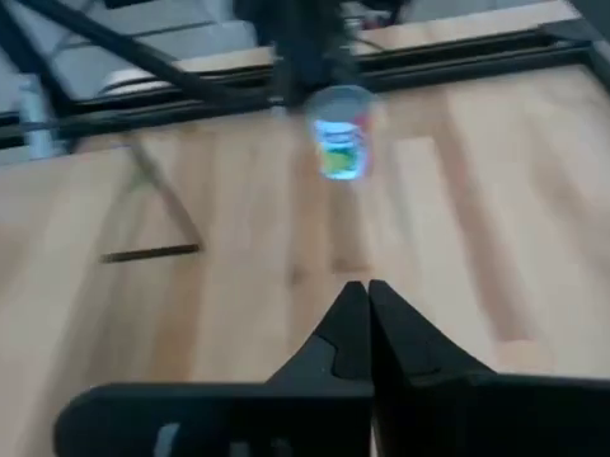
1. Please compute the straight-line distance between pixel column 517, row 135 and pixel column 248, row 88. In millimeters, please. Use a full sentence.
The segment joining pixel column 517, row 135 and pixel column 248, row 88 has a length of 390 mm.
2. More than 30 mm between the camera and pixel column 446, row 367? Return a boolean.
True
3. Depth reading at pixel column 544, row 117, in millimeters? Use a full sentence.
Pixel column 544, row 117 sits 500 mm from the camera.
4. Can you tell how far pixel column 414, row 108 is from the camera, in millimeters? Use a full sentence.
From where the picture was taken, pixel column 414, row 108 is about 553 mm away.
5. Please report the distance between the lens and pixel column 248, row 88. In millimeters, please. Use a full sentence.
In this image, the depth of pixel column 248, row 88 is roughly 641 mm.
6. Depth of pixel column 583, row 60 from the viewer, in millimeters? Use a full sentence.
The camera is separated from pixel column 583, row 60 by 551 mm.
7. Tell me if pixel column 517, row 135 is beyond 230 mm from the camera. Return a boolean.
True
